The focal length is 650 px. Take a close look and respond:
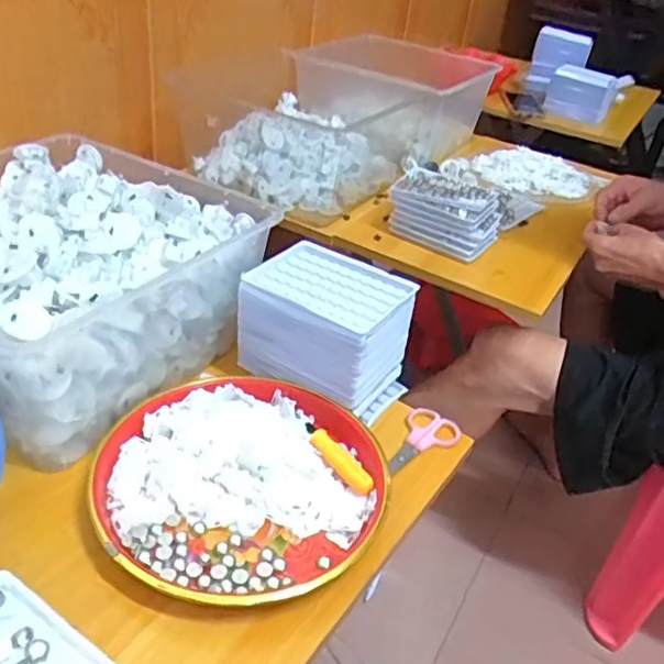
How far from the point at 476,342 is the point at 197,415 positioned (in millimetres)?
482

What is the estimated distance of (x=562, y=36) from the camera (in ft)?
4.58

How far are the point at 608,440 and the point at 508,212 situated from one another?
0.39 m

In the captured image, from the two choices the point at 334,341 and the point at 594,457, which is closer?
the point at 334,341

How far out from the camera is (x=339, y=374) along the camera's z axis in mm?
557

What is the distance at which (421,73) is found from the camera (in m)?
1.28

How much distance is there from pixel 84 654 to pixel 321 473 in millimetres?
228

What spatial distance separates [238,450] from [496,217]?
557 millimetres

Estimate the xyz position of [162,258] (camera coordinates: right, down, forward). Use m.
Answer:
(-0.142, -0.061, 0.543)

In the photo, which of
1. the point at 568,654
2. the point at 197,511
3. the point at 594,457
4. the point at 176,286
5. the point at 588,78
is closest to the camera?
the point at 197,511

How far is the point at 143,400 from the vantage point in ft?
1.82

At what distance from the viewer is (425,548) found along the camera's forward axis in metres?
1.08

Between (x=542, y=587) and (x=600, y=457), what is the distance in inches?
12.31

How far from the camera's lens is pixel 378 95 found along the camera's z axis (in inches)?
41.69

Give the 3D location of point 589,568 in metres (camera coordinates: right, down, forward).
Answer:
(0.444, 0.408, 1.121)

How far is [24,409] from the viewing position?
0.47 meters

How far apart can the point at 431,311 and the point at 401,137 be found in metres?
0.42

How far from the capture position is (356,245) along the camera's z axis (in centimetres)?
87.4

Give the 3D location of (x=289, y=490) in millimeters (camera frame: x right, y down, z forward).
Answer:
(-33, 122, 501)

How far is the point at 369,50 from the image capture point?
122.9cm

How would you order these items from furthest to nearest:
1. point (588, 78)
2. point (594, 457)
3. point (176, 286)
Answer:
1. point (588, 78)
2. point (594, 457)
3. point (176, 286)

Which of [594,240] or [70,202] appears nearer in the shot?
[70,202]

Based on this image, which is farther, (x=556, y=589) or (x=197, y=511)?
(x=556, y=589)
